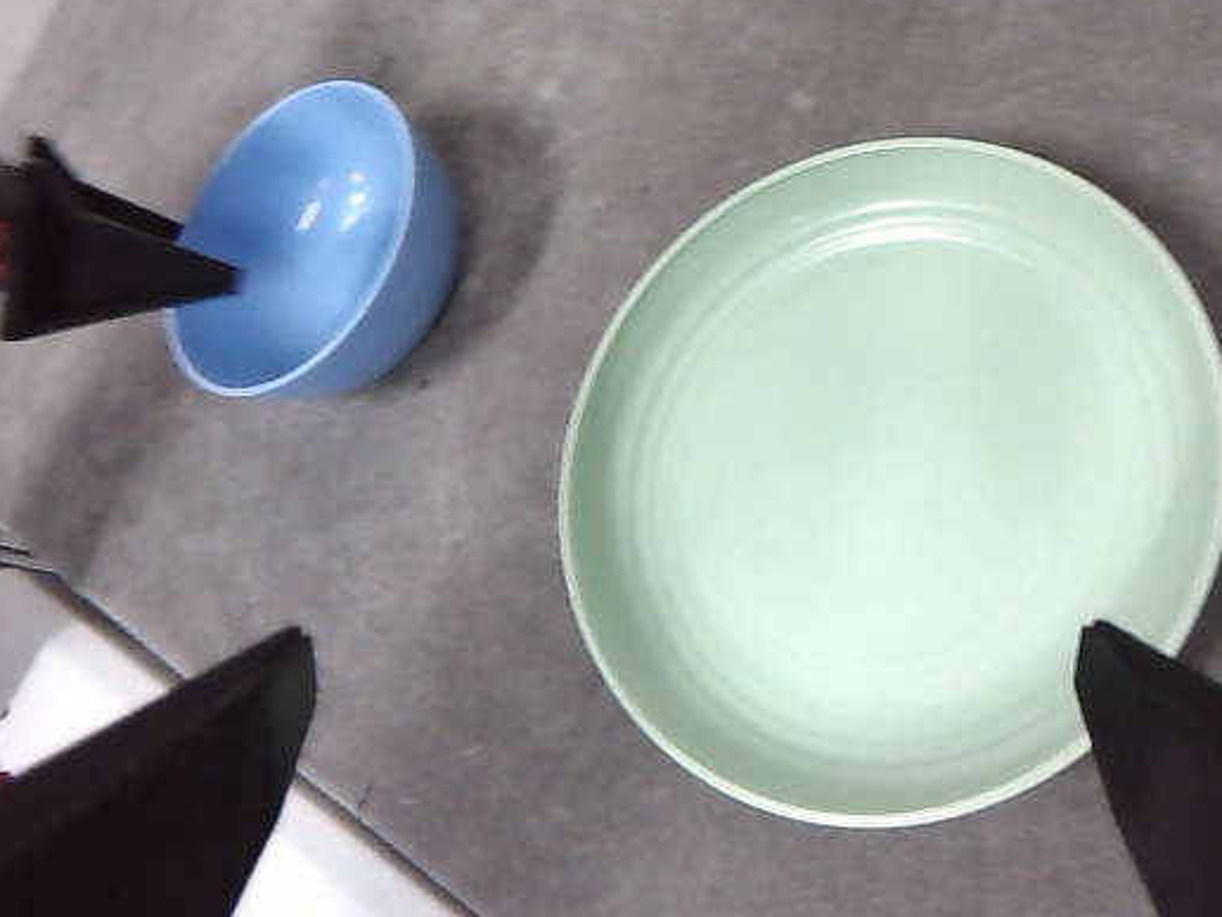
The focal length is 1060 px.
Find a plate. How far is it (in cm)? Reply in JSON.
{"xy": [891, 465], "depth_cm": 32.1}
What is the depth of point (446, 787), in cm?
37.2
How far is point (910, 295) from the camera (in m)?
0.336
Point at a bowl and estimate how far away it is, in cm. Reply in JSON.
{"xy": [311, 238], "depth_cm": 48.5}
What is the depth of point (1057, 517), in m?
0.295
